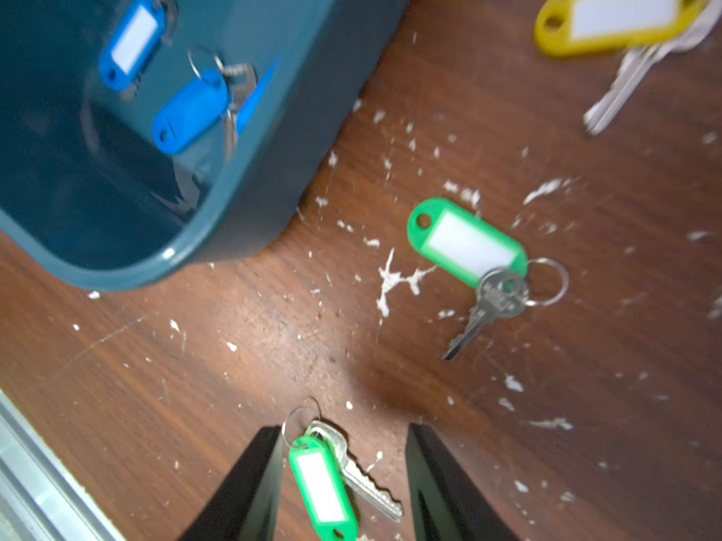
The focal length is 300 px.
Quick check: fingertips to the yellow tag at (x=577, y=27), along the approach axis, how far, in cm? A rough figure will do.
7 centimeters.
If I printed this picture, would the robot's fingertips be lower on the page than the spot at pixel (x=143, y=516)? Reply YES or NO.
NO.
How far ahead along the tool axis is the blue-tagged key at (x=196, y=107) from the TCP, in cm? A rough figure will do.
11 centimeters.
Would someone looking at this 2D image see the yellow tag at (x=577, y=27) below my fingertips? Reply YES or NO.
NO.
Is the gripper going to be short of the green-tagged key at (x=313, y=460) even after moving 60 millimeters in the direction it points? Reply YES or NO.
NO.
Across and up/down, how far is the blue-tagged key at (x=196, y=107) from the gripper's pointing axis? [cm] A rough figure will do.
Left 7 centimeters / up 9 centimeters.
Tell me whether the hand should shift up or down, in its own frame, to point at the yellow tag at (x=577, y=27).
Up.
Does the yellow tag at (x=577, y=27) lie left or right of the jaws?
Right.
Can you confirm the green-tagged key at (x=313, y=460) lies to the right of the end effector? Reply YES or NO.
NO.
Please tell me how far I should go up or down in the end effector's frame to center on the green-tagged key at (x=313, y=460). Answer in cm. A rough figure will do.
Down 4 centimeters.
